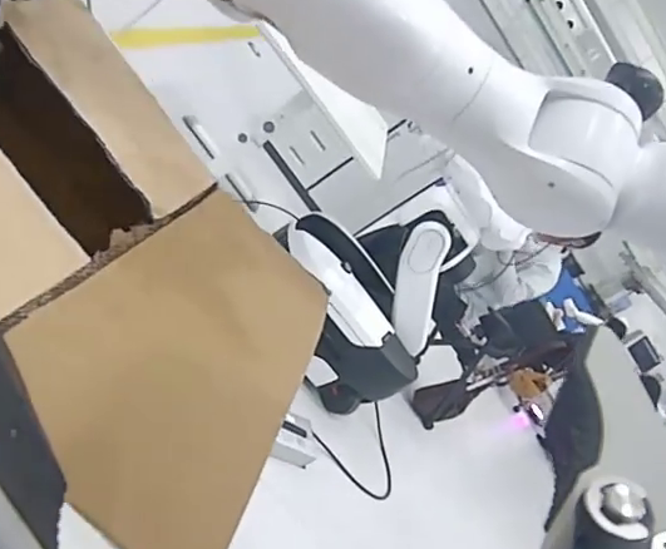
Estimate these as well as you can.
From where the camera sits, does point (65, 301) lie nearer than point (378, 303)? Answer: yes
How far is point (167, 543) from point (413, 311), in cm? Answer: 195.1
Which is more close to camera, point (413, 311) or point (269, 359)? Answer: point (269, 359)
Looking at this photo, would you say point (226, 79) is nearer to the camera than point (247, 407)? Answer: no
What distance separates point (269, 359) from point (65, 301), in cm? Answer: 12.5
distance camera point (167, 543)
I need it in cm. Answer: 21.2
